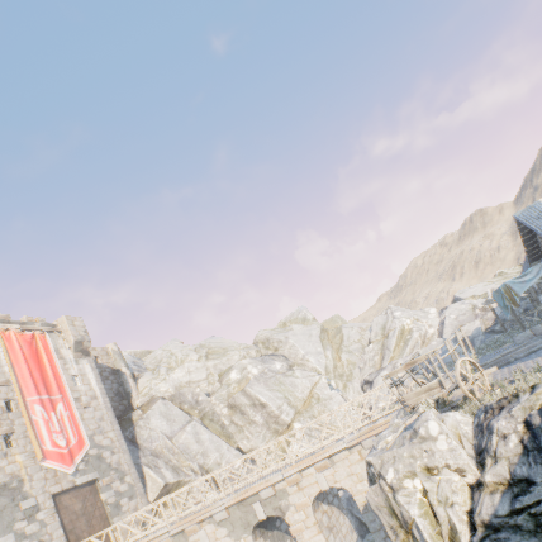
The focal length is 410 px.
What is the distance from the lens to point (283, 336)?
40785mm

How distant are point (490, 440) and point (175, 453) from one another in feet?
93.2

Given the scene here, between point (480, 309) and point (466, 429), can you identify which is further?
point (480, 309)

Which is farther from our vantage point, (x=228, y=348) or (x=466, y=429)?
(x=228, y=348)

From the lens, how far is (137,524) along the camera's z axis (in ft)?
77.9

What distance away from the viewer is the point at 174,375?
120 feet

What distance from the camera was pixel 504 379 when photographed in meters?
9.99

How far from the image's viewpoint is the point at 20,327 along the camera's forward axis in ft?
84.1

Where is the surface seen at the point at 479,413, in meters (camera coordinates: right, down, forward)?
(3.95, 2.72, 6.99)

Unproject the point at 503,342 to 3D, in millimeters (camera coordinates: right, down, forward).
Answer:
(13919, 4334, 22361)

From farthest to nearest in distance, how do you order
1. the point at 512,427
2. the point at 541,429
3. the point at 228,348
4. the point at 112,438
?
1. the point at 228,348
2. the point at 112,438
3. the point at 512,427
4. the point at 541,429

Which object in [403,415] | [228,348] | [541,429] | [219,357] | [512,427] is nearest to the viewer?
[541,429]

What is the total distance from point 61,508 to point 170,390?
14.8 metres

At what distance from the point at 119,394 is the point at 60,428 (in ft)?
33.9

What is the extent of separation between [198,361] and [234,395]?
521 centimetres

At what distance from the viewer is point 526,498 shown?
4899 mm

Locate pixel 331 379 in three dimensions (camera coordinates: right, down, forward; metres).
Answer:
(5.60, 10.07, 35.67)

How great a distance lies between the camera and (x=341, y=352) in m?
38.7

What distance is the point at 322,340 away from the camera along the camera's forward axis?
134 feet

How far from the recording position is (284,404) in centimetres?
3397

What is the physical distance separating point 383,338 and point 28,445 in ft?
92.4

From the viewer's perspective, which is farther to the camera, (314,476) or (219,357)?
(219,357)

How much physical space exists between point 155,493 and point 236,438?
8188 millimetres
